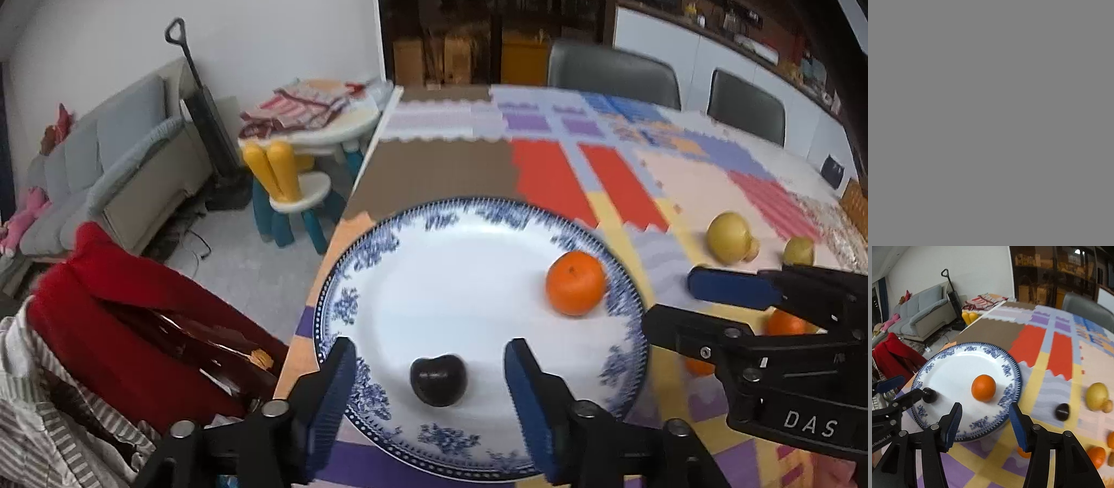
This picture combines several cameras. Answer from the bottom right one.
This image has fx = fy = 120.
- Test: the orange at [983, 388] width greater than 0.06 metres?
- No
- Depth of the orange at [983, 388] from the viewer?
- It's 6.1 inches away.
